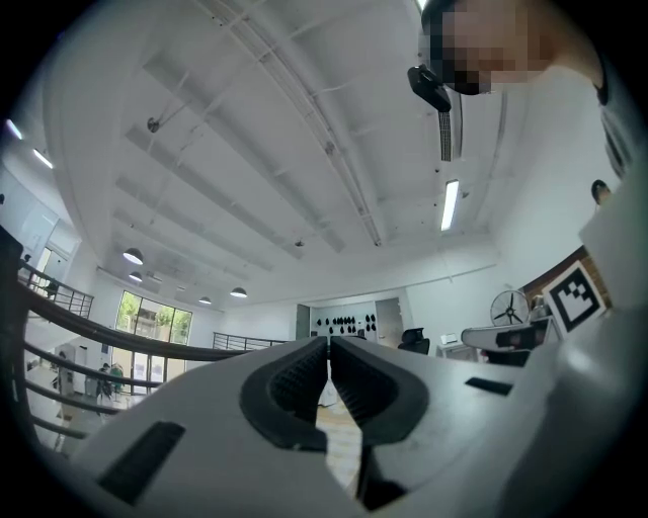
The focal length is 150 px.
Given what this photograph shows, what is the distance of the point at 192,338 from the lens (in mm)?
4829

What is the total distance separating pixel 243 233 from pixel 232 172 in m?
1.794

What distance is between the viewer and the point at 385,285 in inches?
145.88

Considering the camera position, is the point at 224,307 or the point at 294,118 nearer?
the point at 294,118

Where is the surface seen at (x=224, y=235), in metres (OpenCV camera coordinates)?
(-2.832, -0.675, 3.785)

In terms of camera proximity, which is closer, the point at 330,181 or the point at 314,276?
the point at 330,181

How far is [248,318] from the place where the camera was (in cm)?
560.1

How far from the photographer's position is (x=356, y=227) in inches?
147.20

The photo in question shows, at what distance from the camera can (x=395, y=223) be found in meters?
3.450

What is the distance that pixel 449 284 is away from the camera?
118.85 inches

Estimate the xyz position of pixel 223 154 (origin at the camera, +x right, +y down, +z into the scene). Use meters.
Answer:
(-1.713, -1.764, 1.969)

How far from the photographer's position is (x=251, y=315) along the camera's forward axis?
559.8cm

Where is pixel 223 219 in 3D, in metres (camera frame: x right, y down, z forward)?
(-2.503, -0.988, 3.263)

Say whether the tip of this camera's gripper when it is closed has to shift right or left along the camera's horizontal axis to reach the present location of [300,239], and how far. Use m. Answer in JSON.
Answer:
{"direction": "left", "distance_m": 0.720}

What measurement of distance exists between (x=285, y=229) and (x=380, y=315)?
168.36 inches

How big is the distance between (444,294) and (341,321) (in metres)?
3.733

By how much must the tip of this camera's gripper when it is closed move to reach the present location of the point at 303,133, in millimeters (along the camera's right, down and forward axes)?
(-329, -1870, 1698)

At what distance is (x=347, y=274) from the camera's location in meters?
4.280

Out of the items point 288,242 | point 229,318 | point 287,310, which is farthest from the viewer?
point 229,318

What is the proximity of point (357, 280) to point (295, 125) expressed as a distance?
3665 millimetres

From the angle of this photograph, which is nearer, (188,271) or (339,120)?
(339,120)

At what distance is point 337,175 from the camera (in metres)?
2.220

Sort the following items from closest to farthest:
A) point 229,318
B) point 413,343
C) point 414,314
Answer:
point 413,343
point 414,314
point 229,318

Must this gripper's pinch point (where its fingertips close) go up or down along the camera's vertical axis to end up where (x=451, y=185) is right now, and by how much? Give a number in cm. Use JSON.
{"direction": "up", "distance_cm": 114.7}

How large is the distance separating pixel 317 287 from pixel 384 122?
4178 mm

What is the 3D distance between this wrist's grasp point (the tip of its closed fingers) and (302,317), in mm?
5541

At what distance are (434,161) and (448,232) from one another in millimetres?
2079
